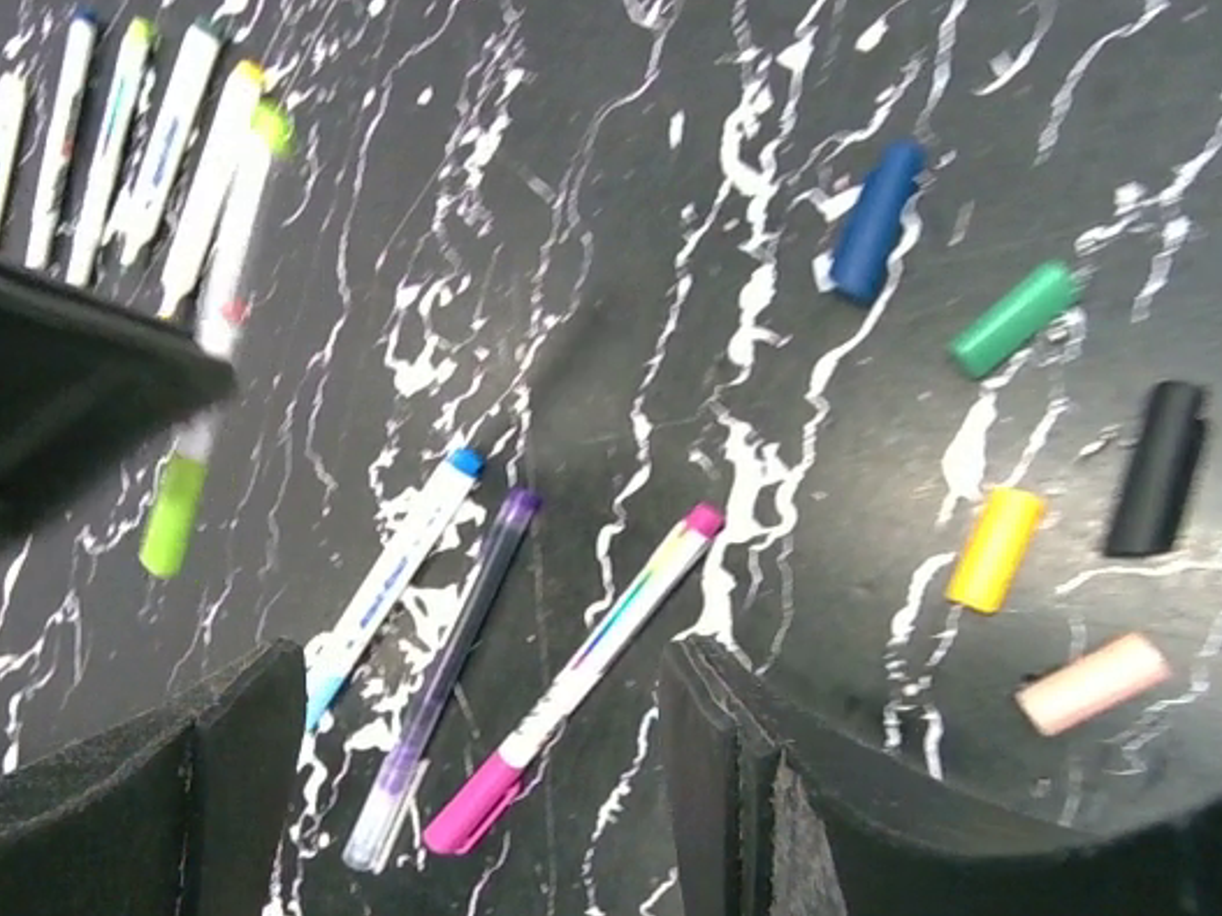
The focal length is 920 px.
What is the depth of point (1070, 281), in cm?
22.0
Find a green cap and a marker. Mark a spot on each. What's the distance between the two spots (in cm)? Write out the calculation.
Green cap: at (1046, 293), depth ~ 22.1 cm
Marker: at (490, 791), depth ~ 28.7 cm
Gap in the image plane ~ 19.6 cm
Depth gap = 28.7 - 22.1 = 6.6 cm
Straight-line distance = sqrt(gap in the image plane**2 + depth gap**2) = sqrt(19.6**2 + 6.6**2) = 20.7 cm
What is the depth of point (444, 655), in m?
0.301
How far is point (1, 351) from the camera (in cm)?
20.2
